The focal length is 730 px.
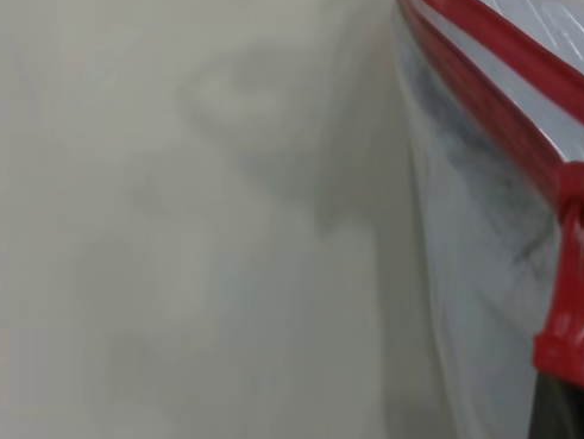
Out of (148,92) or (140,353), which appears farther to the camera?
(148,92)

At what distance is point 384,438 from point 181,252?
0.115 metres

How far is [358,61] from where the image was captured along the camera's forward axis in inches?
14.06

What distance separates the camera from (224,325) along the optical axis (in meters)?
0.294

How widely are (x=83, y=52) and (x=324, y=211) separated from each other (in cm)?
15.1

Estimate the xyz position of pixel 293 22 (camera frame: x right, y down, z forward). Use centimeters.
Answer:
(0.1, -10.0, 37.3)

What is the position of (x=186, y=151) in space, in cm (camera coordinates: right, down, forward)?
(-4.8, -3.1, 33.8)

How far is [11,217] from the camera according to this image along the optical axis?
32.8 cm

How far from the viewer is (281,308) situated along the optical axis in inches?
11.65

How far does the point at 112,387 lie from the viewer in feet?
0.945

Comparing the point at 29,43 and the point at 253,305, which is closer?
the point at 253,305

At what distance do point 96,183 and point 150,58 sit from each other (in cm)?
7.4

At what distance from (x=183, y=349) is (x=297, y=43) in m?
0.165

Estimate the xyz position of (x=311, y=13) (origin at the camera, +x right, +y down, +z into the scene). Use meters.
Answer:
(0.010, -0.105, 0.375)

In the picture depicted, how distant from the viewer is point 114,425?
28.2 centimetres

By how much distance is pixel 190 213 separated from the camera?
322mm

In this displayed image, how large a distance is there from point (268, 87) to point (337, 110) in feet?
0.118

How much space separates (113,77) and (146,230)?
0.088m

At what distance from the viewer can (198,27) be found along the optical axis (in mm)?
375

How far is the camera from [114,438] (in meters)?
0.280
